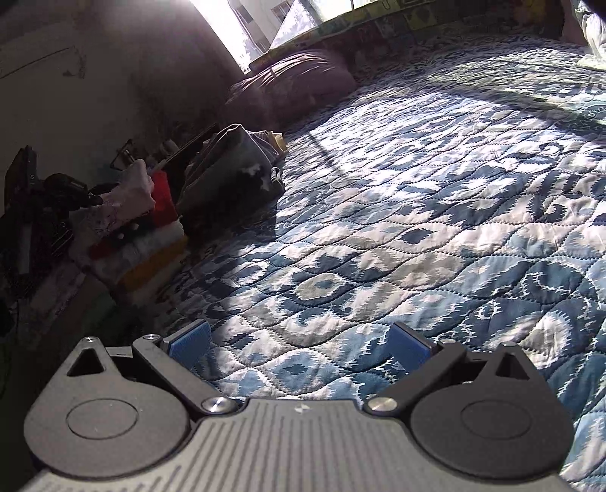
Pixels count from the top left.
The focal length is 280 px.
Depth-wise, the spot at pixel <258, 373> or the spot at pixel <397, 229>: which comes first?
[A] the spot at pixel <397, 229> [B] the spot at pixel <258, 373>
B
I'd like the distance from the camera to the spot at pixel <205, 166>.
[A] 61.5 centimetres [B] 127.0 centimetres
A
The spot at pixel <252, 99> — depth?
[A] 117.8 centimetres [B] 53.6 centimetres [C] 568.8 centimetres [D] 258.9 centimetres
A
